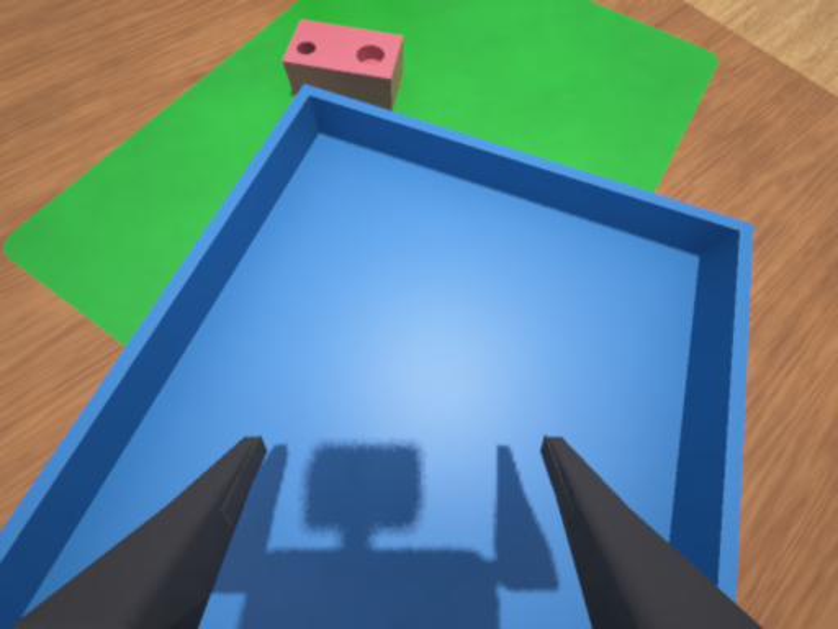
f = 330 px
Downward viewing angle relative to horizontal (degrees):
71 deg
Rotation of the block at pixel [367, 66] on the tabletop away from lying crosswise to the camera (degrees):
10 deg
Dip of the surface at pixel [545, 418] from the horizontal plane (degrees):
0 deg
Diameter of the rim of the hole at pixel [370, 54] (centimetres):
2.0 cm
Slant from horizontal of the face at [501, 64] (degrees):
0 deg
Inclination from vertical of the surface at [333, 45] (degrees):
90 deg
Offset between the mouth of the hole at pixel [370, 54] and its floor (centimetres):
1.0 cm
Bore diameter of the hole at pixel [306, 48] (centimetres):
1.4 cm
